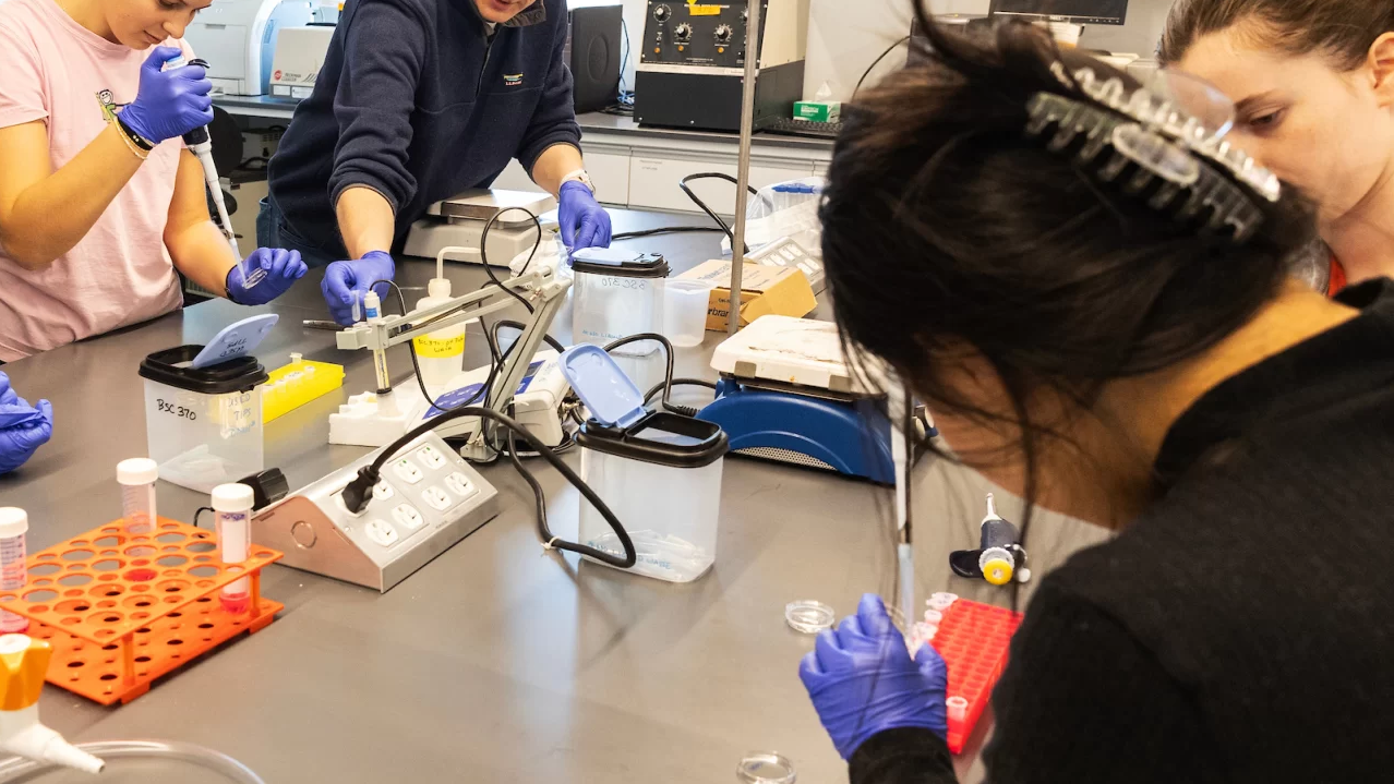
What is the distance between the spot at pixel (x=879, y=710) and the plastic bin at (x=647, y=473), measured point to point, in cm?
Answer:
About 46.7 cm apart.
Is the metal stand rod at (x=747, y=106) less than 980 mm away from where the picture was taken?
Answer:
no
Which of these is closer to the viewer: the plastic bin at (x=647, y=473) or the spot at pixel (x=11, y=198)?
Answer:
The plastic bin at (x=647, y=473) sits closer.
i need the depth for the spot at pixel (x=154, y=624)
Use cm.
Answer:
I'd estimate 147.3 cm.
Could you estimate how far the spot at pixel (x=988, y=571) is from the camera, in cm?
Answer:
Roughly 160.7 cm from the viewpoint.
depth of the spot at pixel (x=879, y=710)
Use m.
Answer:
Its depth is about 1.218 m.
